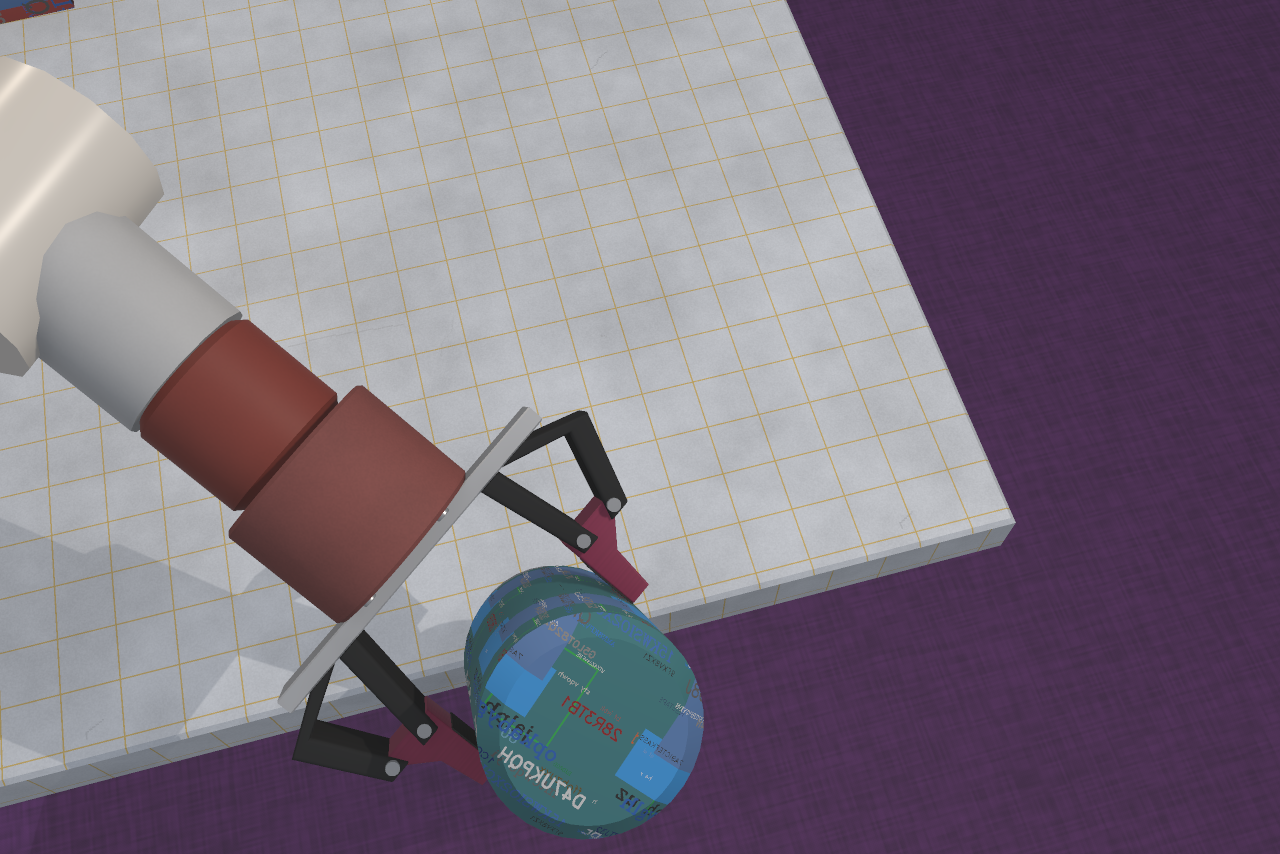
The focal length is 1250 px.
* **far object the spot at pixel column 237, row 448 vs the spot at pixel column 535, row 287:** the spot at pixel column 535, row 287
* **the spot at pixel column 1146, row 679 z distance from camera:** 47 inches
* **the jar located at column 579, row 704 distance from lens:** 14 inches
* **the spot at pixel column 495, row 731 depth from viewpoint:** 14 inches
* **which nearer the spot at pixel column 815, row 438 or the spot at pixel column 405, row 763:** the spot at pixel column 405, row 763
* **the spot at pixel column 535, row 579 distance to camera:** 17 inches
